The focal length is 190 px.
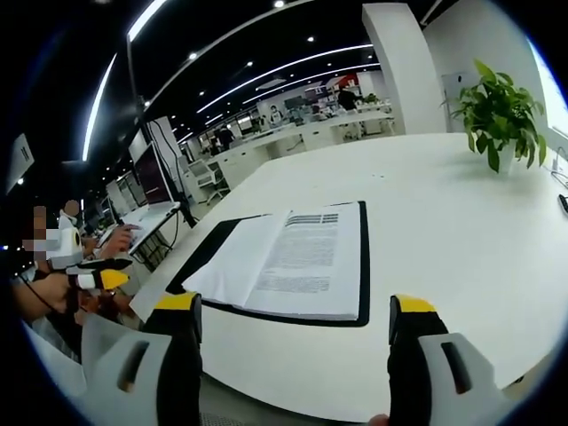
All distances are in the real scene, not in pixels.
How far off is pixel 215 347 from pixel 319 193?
49.4cm

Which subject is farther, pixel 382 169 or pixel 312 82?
pixel 312 82

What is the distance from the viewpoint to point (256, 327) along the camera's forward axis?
0.254 metres

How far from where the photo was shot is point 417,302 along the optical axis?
0.116m

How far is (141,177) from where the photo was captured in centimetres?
63.6

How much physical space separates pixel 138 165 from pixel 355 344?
0.956 m

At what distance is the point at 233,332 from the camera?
254 millimetres

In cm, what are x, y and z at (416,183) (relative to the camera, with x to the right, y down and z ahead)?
(35.2, -9.5, 43.7)

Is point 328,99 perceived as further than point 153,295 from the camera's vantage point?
Yes

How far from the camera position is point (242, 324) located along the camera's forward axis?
26.4cm

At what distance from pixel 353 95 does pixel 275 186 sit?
4.227m

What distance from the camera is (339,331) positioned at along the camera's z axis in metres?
0.210

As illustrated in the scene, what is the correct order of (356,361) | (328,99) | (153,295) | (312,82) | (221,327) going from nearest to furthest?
(356,361)
(221,327)
(153,295)
(328,99)
(312,82)

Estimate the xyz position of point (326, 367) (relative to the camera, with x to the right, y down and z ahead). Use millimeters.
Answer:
(42, 184, 171)

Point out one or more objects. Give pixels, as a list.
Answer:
- potted plant [497,115]

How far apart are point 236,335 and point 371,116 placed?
2.729 meters

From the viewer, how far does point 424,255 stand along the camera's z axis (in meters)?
0.253

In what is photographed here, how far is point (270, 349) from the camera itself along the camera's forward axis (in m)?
0.215
